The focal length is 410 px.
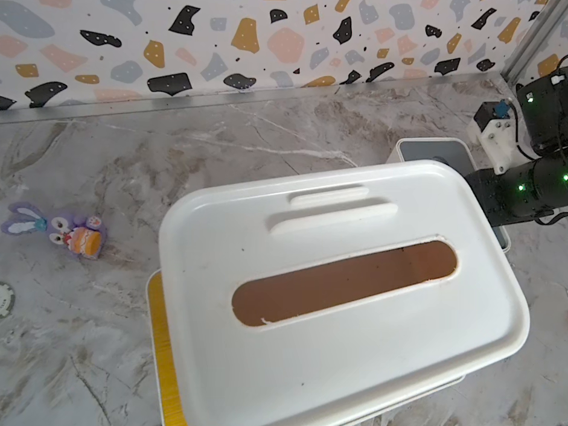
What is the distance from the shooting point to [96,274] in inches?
19.17

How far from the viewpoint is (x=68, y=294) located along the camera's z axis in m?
0.47

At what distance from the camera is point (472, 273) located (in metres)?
0.22

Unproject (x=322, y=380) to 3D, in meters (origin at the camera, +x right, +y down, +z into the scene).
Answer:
(0.020, 0.074, 0.189)

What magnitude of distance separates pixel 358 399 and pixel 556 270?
0.53m

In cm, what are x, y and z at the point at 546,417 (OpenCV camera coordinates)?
(32.8, 23.9, 45.2)

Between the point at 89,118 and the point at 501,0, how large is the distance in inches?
25.90

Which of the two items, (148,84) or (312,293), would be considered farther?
(148,84)

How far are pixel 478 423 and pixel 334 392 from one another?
1.192ft

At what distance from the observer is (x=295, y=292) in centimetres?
21.0

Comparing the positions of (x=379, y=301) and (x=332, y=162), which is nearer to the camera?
(x=379, y=301)

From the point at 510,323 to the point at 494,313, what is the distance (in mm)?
11

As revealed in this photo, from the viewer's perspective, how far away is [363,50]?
65.7 centimetres

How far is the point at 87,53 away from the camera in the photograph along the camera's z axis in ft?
1.76

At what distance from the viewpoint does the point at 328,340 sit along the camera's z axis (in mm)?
198

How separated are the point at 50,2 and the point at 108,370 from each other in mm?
359

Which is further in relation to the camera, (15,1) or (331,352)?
(15,1)

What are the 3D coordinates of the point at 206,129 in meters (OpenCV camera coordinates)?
(-0.102, -0.109, 0.603)

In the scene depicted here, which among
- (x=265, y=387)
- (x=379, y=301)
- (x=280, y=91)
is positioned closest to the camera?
(x=265, y=387)

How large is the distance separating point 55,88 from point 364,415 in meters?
0.55

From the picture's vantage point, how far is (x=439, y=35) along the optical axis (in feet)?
2.21

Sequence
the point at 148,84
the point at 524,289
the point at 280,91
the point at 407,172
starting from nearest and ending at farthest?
1. the point at 407,172
2. the point at 524,289
3. the point at 148,84
4. the point at 280,91

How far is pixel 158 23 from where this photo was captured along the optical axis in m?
0.53
